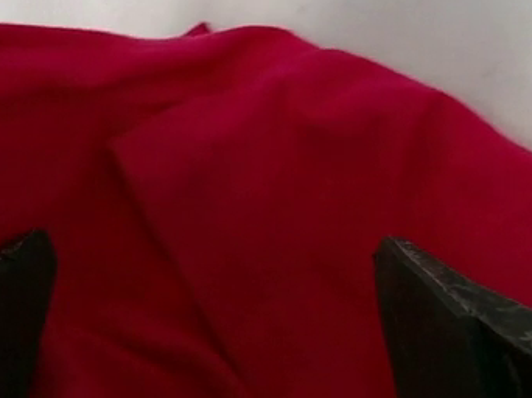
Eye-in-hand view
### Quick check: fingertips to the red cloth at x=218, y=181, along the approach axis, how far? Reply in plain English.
The forward offset of the red cloth from the gripper's fingertips along the approach axis is 44 millimeters.

